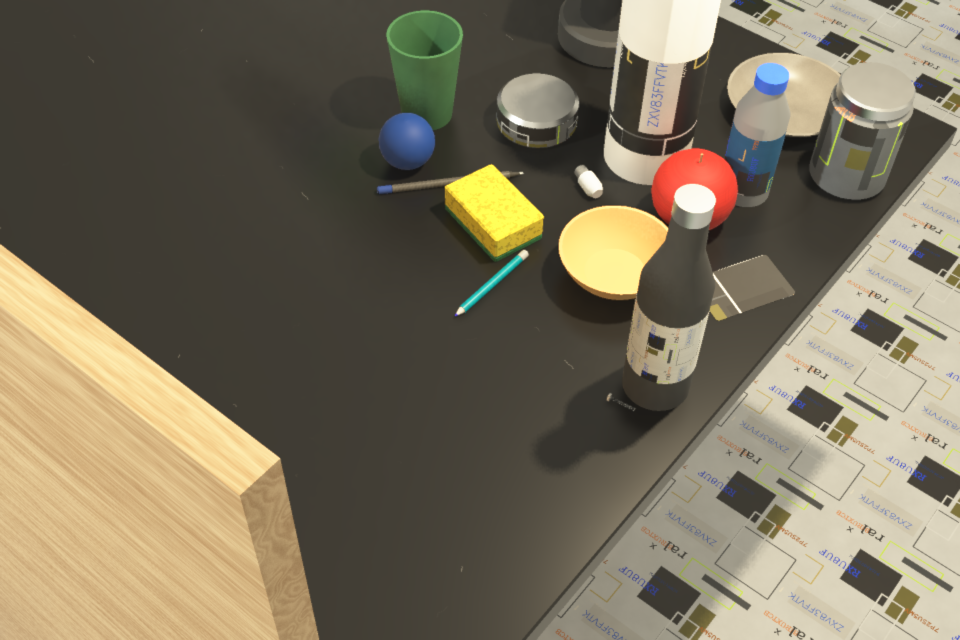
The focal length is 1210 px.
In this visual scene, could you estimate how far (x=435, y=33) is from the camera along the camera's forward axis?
124.8cm

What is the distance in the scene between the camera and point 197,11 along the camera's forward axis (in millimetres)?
1397

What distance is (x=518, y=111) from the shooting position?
48.96 inches

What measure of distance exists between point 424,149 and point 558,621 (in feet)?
2.874

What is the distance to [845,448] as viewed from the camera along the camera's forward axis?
200.0 centimetres

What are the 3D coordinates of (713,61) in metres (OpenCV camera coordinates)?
(0.260, -0.288, 1.352)

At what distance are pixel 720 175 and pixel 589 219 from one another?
129 millimetres

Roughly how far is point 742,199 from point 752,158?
0.182 feet

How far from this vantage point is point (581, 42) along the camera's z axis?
1.324m

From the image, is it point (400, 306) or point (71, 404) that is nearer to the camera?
point (71, 404)

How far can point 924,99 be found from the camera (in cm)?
255.1

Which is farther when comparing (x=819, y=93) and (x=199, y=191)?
(x=819, y=93)

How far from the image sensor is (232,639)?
58.3 centimetres

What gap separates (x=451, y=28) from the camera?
1231mm

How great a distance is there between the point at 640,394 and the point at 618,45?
337 mm

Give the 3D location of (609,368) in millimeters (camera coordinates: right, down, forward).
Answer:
(116, 43, 1082)

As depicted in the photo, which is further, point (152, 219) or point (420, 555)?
point (152, 219)
